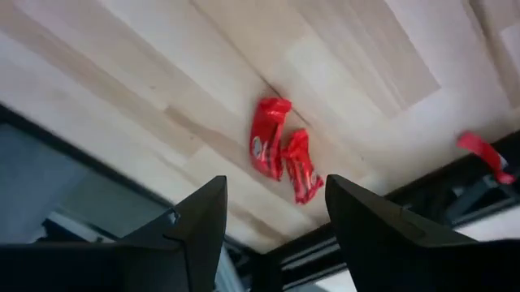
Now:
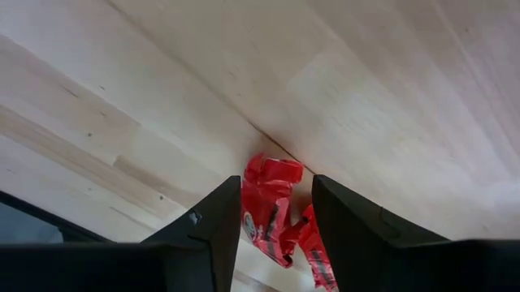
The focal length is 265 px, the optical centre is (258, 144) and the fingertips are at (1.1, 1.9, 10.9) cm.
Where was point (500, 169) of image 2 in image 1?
[396, 106]
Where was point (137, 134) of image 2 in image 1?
[186, 86]
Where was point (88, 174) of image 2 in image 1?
[141, 121]
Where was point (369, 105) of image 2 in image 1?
[328, 69]
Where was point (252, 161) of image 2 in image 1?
[261, 100]
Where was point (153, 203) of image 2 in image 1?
[184, 143]
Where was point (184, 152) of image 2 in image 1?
[216, 98]
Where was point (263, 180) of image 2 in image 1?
[268, 110]
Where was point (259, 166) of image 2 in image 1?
[267, 102]
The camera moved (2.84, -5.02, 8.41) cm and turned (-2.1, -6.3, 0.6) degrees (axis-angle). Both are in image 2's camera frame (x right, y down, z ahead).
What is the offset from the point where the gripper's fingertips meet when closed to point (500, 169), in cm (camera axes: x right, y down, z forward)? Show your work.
Match in image 1: (396, 106)
Lens distortion: small
With the camera's turn undone = (396, 106) rotated by (2.1, 6.3, -0.6) degrees = (436, 91)
Shift in y = 91 − 169 = -78 px
Pixels from centre = 91 − 144 = -53 px
Depth = (focal length × move down − pixels from centre × move ahead) / shift = (265 × (-5.02) − (-53) × 8.41) / (-78) = (-1330.3 − (-445.73)) / (-78) = -884.57 / (-78) = 11.3 cm
Right of the camera ≈ 10.5 cm
Down from the camera ≈ 1.1 cm
From the fingertips = (right, down, depth) − fingertips = (10.5, 1.1, 11.3) − (1.1, 1.9, 10.9) = (9.4, -0.8, 0.4) cm
Between the fingers? no
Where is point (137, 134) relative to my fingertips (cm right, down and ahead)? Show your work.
Match in image 1: (186, 86)
Lens distortion: small
With the camera's turn undone = (186, 86) rotated by (2.1, 6.3, -0.6) degrees = (215, 78)
Shift in x = 215 − 137 = 78 px
Pixels from centre = 215 − 258 = -43 px
Depth = (focal length × move right − pixels from centre × move ahead) / shift = (265 × 2.84 − (-43) × 8.41) / 78 = (752.6 − (-361.63)) / 78 = 1114.23 / 78 = 14.3 cm
Right of the camera = (x − centre x) × depth / focal length = (137 − 258) × 14.3 / 265 = -6.5 cm
Down from the camera = (y − centre y) × depth / focal length = (134 − 144) × 14.3 / 265 = -0.5 cm
From the fingertips = (right, down, depth) − fingertips = (-6.5, -0.5, 14.3) − (1.1, 1.9, 10.9) = (-7.6, -2.4, 3.4) cm
Between the fingers? no
